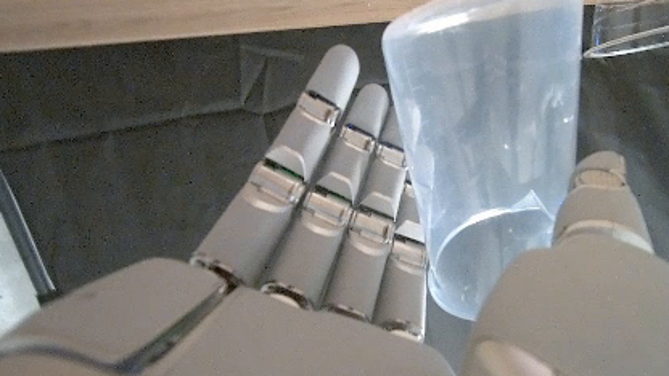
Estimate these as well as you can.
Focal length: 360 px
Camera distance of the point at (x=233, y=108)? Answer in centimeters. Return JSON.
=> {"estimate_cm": 60.2}
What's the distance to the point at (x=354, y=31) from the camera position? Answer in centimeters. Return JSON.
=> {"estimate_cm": 59.0}
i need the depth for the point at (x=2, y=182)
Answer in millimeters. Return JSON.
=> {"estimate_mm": 608}
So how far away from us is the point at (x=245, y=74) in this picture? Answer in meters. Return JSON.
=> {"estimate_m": 0.597}
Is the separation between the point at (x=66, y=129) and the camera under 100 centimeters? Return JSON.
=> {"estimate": true}
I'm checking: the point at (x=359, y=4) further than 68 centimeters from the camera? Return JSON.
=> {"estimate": false}
